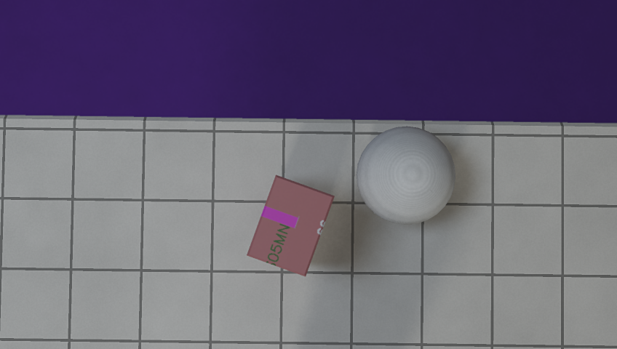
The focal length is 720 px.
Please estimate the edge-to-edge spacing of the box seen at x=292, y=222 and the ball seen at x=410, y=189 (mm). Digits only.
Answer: 13
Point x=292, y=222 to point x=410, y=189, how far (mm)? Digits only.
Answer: 55
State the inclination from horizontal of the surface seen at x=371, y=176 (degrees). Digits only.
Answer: 50
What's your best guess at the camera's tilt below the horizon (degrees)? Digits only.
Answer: 88
